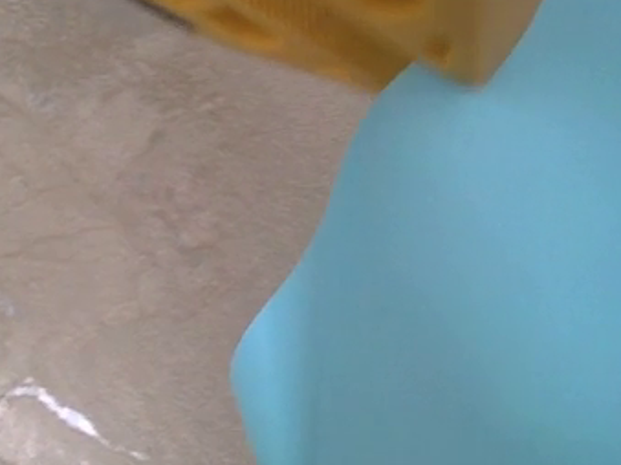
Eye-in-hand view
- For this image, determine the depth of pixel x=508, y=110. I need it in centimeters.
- 14.4 centimeters.
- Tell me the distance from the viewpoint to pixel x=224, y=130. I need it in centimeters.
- 15.3 centimeters.
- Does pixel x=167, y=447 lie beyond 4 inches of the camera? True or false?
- True.
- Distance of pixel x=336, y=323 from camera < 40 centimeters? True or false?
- True.
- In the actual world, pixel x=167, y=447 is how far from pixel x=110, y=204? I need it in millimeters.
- 52 millimeters.
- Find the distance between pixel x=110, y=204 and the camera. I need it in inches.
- 6.0 inches.
